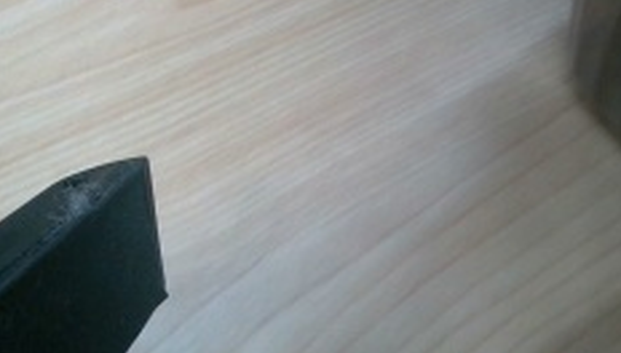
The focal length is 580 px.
**Question:** Estimate how far from the lens the spot at (295, 247) is.
(1) 6 inches
(2) 11 inches
**Answer:** 1

**Question:** For the spot at (148, 225) and the spot at (269, 105), whose distance to the camera is larger?
(1) the spot at (148, 225)
(2) the spot at (269, 105)
**Answer:** 2

**Question:** Straight-line distance, the spot at (148, 225) to the spot at (408, 338)?
(1) 10 inches
(2) 3 inches
(3) 5 inches
(4) 1 inch
**Answer:** 2

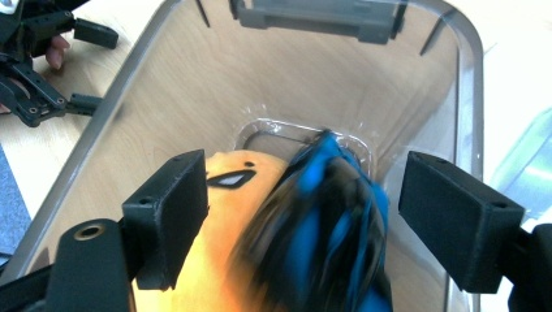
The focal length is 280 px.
**Question:** Estimate how far from the lens the spot at (86, 167) is.
(1) 2 inches
(2) 5 inches
**Answer:** 2

**Question:** For the spot at (283, 66) and the spot at (447, 180), whose distance to the camera is larger?
(1) the spot at (283, 66)
(2) the spot at (447, 180)
**Answer:** 1

**Question:** Straight-line distance, the spot at (151, 198) to the spot at (447, 180)?
(1) 3 inches
(2) 4 inches
**Answer:** 1

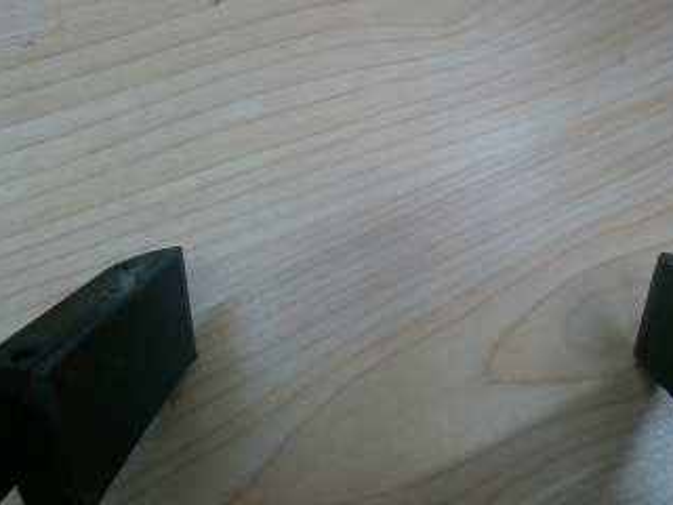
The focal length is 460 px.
**Question:** Estimate how far from the lens the spot at (219, 480) is.
(1) 7 inches
(2) 3 inches
(3) 2 inches
(4) 1 inch
**Answer:** 2

**Question:** For the spot at (7, 150) and the spot at (627, 283), whose distance to the camera is larger?
(1) the spot at (7, 150)
(2) the spot at (627, 283)
**Answer:** 1

**Question:** Straight-line distance, the spot at (144, 36) to the spot at (352, 194)?
(1) 2 inches
(2) 3 inches
**Answer:** 2

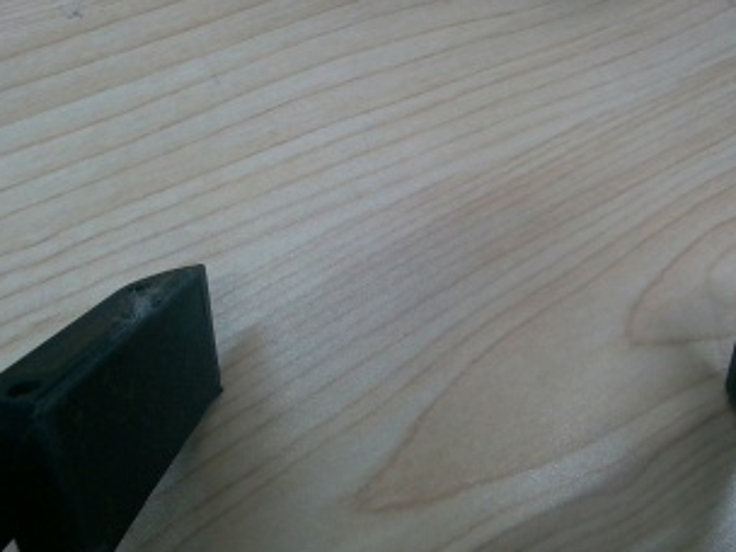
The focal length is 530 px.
**Question:** Estimate how far from the lens the spot at (591, 90) is.
(1) 8 inches
(2) 5 inches
(3) 15 inches
(4) 3 inches
**Answer:** 2

**Question:** Straight-line distance, the spot at (366, 129) to the spot at (681, 240)?
(1) 3 inches
(2) 2 inches
(3) 1 inch
**Answer:** 1

